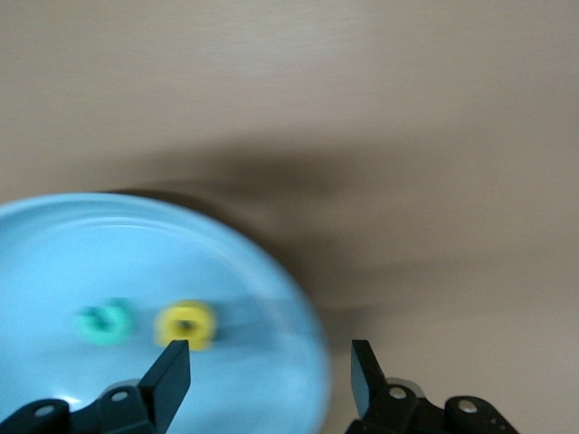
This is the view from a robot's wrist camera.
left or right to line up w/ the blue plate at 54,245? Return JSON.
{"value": "left"}
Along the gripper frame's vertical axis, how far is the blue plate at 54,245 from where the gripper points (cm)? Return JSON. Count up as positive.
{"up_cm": 5.0}
